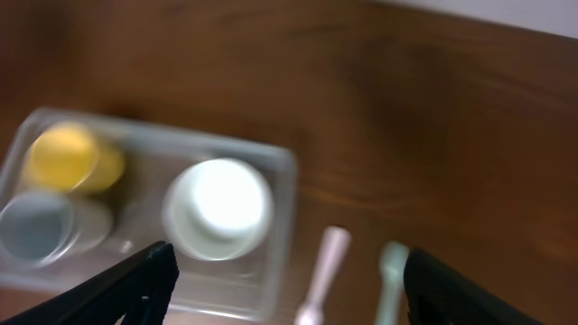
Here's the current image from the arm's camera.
How much higher or lower than the tool line is the container @ (226,288), as seen by the wrist camera? Answer in a sentence.
Answer:
On the wrist cam picture, the container @ (226,288) is away from where the fingers aim, vertically, by 250 millimeters down.
How far forward along the gripper's pointing direction does the yellow cup sit relative to the gripper's fingertips? Answer in a sentence.
Answer:
Along the gripper's pointing direction, the yellow cup lies ahead of the fingertips by 239 millimeters.
Estimate the left/right move needed to align the gripper with the yellow cup. Answer in a sentence.
Answer:
With respect to the gripper tips, the lateral displacement of the yellow cup is 252 millimeters left.
Exercise: find the lateral displacement from the fingertips to the container @ (226,288). Answer in a sentence.
Answer:
Seen from the wrist camera, the container @ (226,288) is offset from the fingertips by 83 millimeters left.
